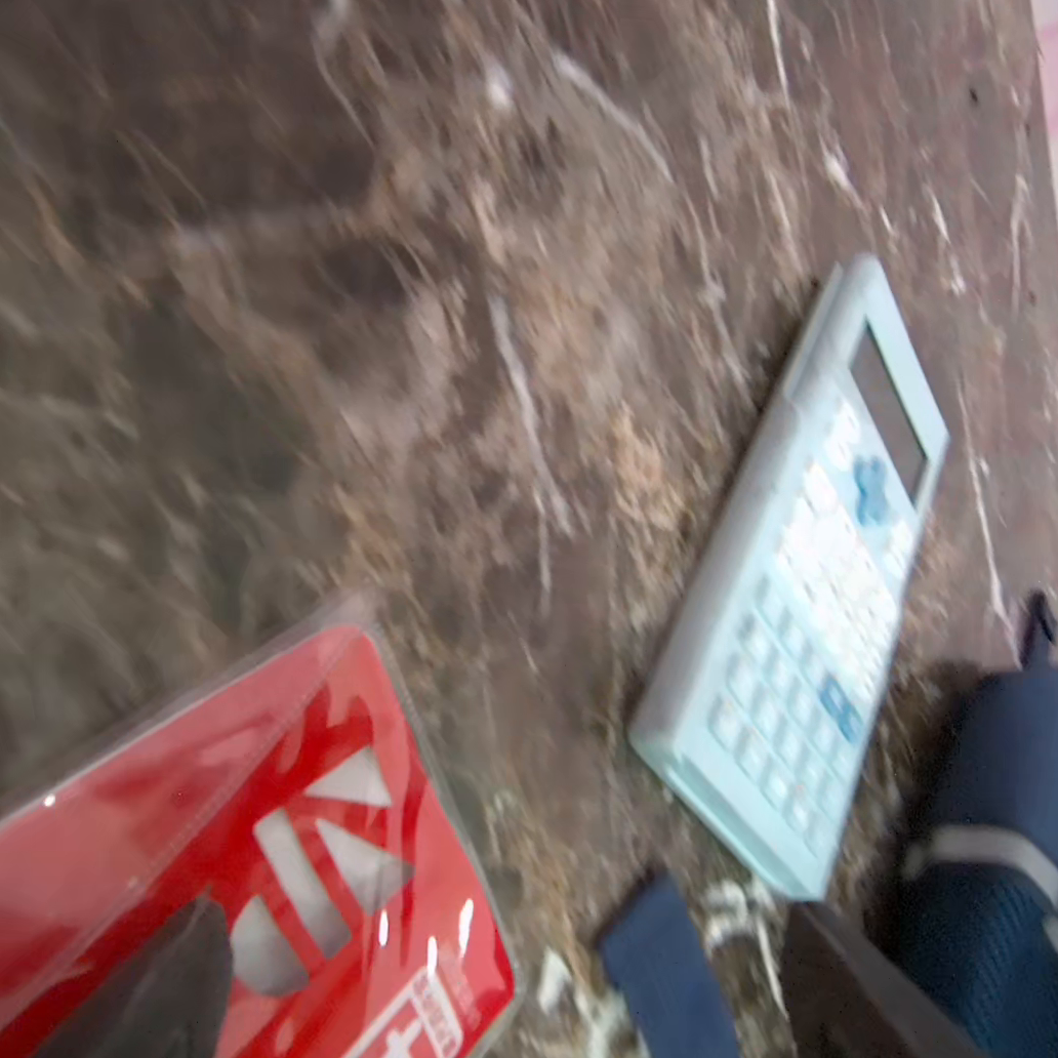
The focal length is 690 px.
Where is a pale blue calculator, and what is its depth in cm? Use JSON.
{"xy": [765, 690], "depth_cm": 16.6}
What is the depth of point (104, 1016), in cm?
7.2
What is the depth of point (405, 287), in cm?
12.5
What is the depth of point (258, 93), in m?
0.109
